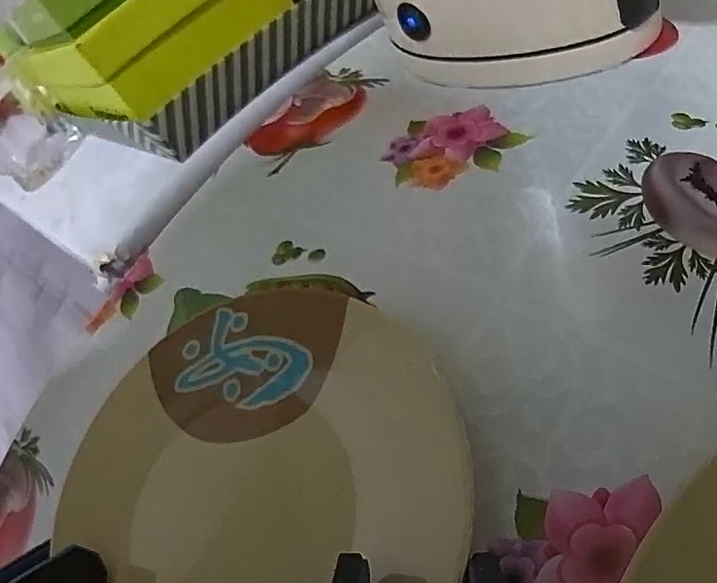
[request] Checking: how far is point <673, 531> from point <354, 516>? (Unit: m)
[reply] Approximately 0.077 m
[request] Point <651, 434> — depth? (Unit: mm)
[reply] Approximately 123 mm
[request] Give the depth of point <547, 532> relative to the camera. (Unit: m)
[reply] Approximately 0.119 m
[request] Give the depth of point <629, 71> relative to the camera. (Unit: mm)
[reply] Approximately 220 mm
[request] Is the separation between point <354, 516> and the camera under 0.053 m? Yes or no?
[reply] No
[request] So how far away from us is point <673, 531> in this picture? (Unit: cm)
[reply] Approximately 9.3 cm
